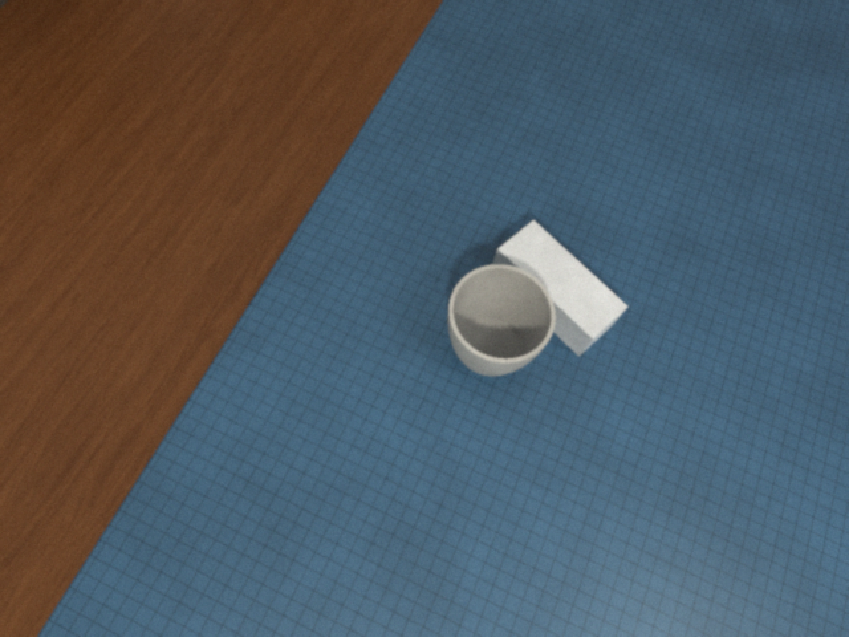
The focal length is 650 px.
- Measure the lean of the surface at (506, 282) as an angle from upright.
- 6°
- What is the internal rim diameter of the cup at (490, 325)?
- 64 mm
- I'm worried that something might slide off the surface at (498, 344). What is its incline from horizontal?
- 0°
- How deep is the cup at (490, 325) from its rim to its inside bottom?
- 58 mm
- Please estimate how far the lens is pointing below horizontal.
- 67°
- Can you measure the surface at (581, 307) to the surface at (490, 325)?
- 68 mm
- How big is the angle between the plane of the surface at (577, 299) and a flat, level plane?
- 0°
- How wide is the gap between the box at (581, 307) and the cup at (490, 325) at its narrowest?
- 11 mm
